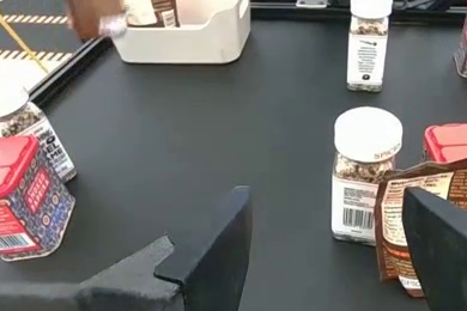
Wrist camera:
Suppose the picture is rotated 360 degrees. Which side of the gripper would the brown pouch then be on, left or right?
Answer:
right
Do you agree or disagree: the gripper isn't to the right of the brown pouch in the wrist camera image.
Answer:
agree
